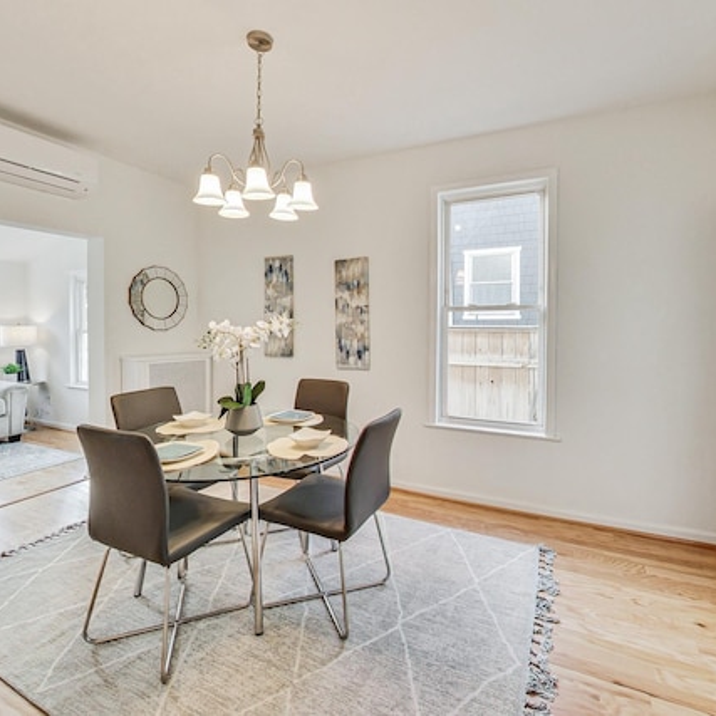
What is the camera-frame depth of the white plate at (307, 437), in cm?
204.9
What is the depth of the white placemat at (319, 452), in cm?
197.4
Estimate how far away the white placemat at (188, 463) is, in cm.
182.5
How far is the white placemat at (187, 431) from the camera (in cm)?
230.5
